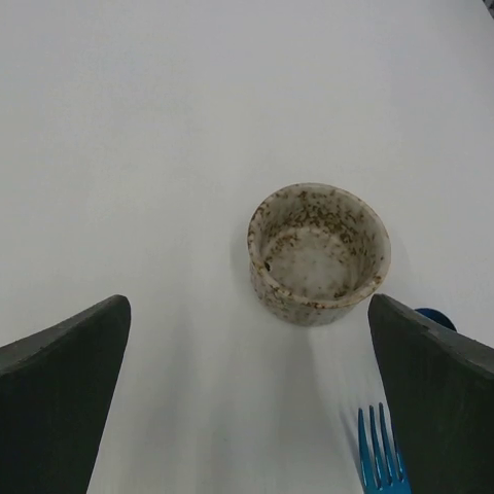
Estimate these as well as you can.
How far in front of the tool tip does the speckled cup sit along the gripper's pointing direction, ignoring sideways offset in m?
0.079 metres from the fingertips.
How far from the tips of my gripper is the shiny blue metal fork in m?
That's about 0.110 metres.
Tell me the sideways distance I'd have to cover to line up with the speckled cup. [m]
Estimate: 0.039 metres to the right.
